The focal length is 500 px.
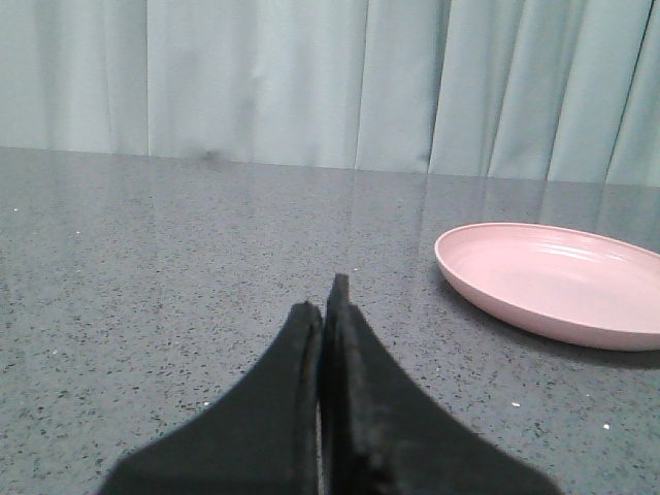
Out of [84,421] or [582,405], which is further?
[582,405]

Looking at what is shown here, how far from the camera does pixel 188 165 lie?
761 millimetres

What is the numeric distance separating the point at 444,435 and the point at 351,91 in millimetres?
728

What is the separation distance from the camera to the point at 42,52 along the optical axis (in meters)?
0.731

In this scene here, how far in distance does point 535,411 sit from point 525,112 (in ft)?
2.004

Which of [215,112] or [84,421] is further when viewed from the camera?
[215,112]

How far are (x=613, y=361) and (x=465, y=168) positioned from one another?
1.706 feet

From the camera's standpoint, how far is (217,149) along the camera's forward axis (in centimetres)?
79.1

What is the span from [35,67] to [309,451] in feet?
2.723

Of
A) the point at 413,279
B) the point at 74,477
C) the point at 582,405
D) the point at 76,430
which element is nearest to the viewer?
the point at 74,477

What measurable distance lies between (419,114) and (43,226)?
52.7 cm

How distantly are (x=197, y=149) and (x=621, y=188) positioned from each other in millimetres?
663

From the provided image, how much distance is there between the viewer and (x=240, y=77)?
2.470 ft

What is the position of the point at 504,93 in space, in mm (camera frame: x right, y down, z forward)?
(263, -198, 768)

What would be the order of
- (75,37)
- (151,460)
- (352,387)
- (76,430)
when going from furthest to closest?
(75,37)
(76,430)
(352,387)
(151,460)

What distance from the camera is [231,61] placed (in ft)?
2.443

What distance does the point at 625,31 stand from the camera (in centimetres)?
73.7

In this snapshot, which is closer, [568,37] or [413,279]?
[413,279]

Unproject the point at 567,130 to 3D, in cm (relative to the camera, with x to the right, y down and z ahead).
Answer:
(36.7, -14.6, 79.0)

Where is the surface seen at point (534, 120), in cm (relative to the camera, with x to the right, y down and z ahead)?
(31.5, -16.1, 78.6)

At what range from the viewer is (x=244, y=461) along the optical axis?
0.059 metres

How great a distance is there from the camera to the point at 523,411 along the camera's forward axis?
10.42 inches

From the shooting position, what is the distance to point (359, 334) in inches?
3.99
